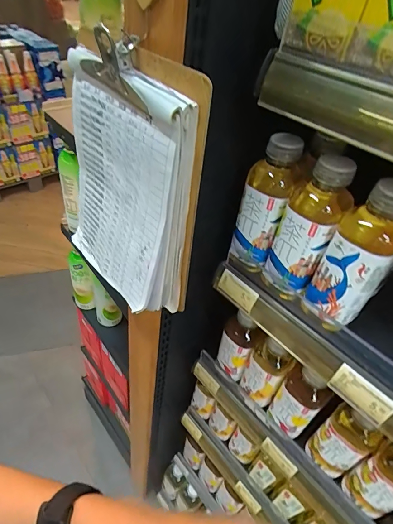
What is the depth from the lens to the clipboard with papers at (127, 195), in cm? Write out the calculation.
Opposite edges: (164, 58), (132, 312)
Real size parallel to the image plane ≈ 31.3 cm
Size in pixels = √((164 − 132)² + (312 − 58)²) = 256 px
Focal length ≈ 340 px
Depth = focal length × real size / size in pixels = 340 × 31.3 / 256 = 41.6 cm
